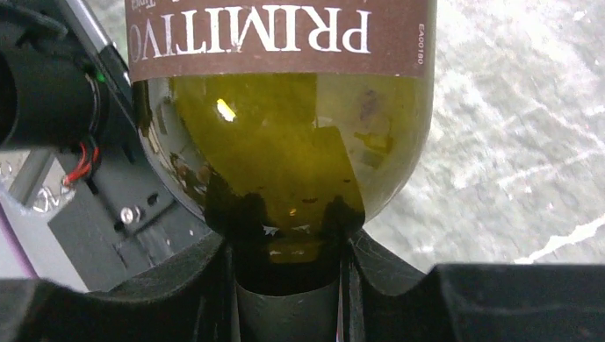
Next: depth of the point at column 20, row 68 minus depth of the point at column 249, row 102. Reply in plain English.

The point at column 20, row 68 is farther by 12.7 cm.

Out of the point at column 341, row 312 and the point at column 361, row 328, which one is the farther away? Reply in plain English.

The point at column 341, row 312 is further away.

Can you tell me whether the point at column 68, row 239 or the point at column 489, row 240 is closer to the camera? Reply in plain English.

It's the point at column 489, row 240.

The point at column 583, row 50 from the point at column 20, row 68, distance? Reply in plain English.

They're about 29.0 cm apart.

